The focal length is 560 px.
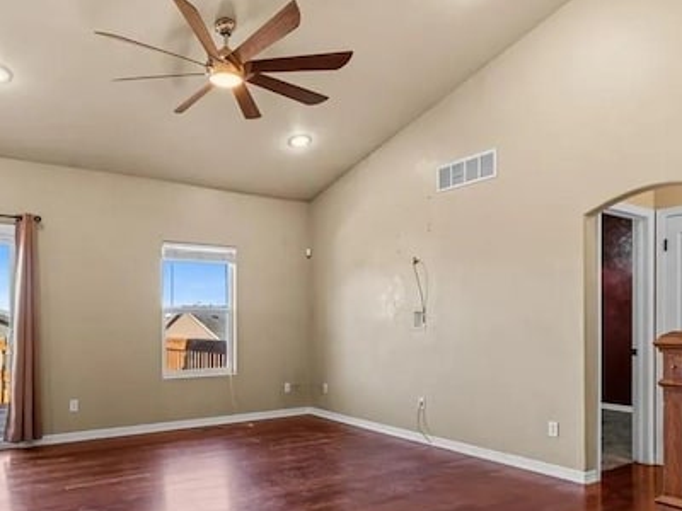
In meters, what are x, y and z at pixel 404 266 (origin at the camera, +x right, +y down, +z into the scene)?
(0.64, 0.12, 5.92)

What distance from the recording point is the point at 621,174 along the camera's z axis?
14.0ft

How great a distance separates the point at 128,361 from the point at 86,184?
1.91 m

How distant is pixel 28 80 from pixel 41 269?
1.91 meters

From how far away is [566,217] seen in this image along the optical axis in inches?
180

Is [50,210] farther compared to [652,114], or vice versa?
[50,210]

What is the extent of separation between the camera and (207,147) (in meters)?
5.76

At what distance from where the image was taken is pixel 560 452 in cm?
448

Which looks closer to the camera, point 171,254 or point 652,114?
point 652,114

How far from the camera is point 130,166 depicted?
230 inches

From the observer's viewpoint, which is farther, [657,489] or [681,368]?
[657,489]

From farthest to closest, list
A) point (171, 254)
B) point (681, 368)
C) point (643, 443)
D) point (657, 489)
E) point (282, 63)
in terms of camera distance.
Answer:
point (171, 254) → point (643, 443) → point (657, 489) → point (282, 63) → point (681, 368)

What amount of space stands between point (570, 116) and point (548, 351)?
1828mm

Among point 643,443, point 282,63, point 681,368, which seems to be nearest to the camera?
point 681,368

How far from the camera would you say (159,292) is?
6071 millimetres

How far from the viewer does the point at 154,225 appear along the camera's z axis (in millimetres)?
6119

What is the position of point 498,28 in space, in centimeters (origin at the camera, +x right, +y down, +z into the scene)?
(123, -179, 477)

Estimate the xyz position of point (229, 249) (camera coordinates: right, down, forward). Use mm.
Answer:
(-1351, -67, 6695)

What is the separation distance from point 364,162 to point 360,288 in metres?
1.43

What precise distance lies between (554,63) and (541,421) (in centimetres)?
283

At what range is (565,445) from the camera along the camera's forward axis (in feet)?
14.6

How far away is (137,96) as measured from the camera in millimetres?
4735

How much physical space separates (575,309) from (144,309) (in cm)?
419
